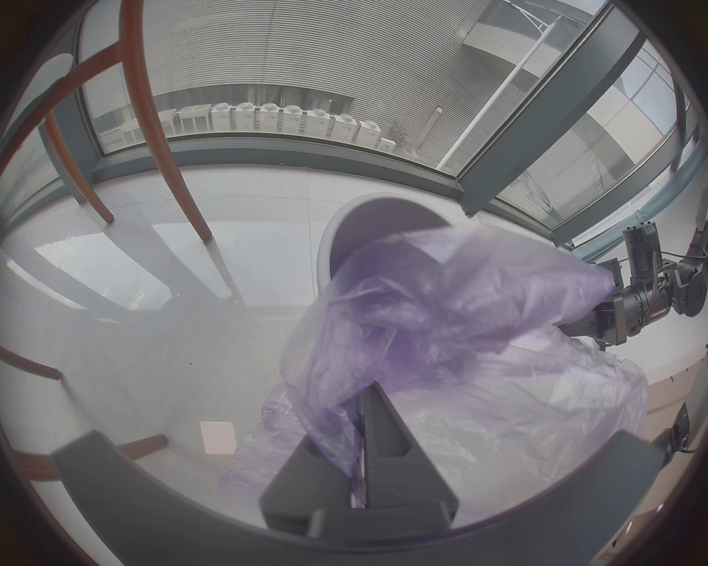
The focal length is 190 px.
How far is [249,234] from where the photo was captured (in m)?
0.390

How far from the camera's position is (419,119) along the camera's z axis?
0.481m

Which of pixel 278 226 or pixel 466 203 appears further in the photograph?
pixel 466 203

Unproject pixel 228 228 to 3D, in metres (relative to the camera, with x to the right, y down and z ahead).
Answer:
(-0.283, -0.125, 0.377)

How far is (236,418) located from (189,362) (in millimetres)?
129

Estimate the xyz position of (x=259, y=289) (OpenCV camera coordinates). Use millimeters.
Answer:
(-186, 11, 355)

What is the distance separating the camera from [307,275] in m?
0.400

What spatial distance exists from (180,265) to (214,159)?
334 mm

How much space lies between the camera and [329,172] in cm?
54.3

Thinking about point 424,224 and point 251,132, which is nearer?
point 424,224

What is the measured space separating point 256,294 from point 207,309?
100 millimetres

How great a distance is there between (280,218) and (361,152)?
1.203ft

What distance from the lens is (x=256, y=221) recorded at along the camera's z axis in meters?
0.406

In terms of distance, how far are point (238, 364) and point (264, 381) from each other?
0.056 meters

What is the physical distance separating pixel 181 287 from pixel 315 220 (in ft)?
1.103

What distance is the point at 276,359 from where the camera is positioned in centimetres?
32.1

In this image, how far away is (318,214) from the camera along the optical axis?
1.536ft

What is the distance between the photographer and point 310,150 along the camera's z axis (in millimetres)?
487

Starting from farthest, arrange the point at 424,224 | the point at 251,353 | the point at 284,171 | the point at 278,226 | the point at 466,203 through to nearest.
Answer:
the point at 466,203
the point at 284,171
the point at 278,226
the point at 251,353
the point at 424,224

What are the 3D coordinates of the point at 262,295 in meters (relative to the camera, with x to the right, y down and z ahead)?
(-0.178, 0.023, 0.354)

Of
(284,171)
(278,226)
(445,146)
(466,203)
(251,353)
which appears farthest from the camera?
(466,203)

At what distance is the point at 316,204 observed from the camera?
480mm

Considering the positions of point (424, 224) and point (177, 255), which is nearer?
point (424, 224)
